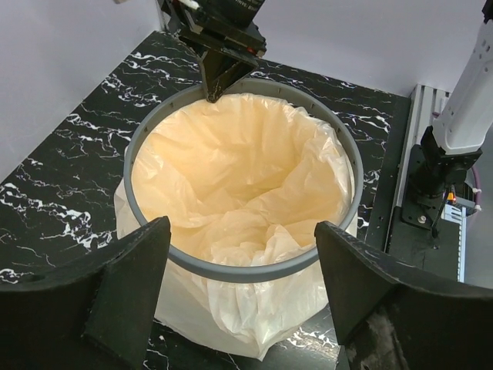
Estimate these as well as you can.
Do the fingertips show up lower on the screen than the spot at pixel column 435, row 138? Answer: yes
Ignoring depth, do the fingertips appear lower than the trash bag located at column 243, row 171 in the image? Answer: yes
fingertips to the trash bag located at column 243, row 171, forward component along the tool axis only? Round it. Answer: 25 cm
